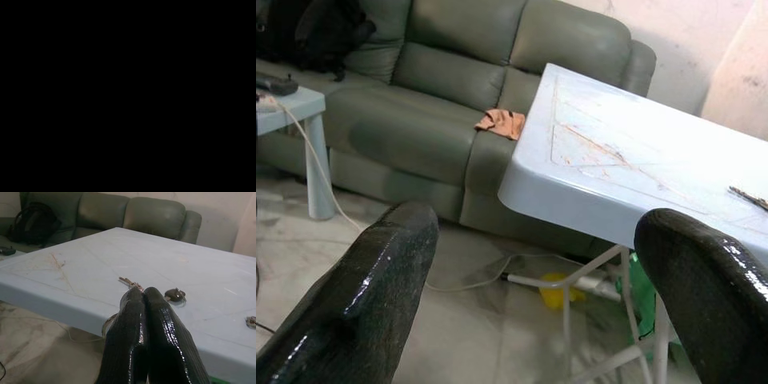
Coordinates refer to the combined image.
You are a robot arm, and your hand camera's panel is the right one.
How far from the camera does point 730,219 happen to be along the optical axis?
0.323 metres

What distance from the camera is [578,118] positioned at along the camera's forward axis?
1.598 ft

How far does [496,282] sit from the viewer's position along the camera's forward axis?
1.117 meters

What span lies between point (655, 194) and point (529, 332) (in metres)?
0.797

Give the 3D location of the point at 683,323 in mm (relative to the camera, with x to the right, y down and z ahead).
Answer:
(41, 31, 78)

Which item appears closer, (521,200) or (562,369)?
(521,200)

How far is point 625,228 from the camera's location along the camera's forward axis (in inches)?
11.22

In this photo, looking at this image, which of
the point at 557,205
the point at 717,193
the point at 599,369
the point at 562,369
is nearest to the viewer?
the point at 557,205

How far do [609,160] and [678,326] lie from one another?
296 millimetres

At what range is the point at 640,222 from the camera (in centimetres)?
10.0

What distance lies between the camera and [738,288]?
0.204 feet

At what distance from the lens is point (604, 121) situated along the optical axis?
526mm

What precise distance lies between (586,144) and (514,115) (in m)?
0.916

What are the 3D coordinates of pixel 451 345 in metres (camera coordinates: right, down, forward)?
(-0.177, 0.419, 0.881)

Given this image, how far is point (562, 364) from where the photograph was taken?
3.017 feet

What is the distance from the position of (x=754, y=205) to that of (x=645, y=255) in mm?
382

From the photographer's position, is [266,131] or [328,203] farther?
[328,203]
